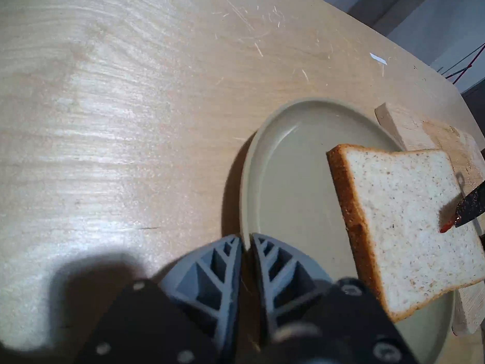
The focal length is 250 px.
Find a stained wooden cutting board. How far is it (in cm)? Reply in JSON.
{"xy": [416, 132], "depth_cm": 27.9}
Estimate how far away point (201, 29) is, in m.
0.196
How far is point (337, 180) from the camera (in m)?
0.170
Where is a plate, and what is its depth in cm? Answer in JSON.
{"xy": [289, 202], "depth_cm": 14.8}
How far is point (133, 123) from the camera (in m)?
0.133
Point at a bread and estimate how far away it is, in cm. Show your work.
Position in the image: (393, 195)
Endpoints: (378, 150), (434, 298)
Apparent size = sqrt((434 - 378)^2 + (298 - 150)^2) = 158 px
True size: about 11.1 cm
Distance from the camera = focal length * true size / apparent size = 250 * 11.1 / 158 = 17.6 cm
